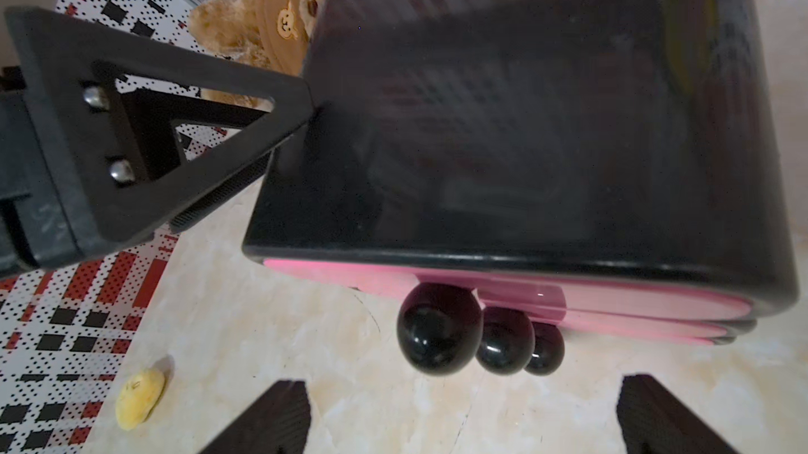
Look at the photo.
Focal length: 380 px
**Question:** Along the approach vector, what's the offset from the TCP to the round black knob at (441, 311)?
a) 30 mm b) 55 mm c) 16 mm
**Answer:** a)

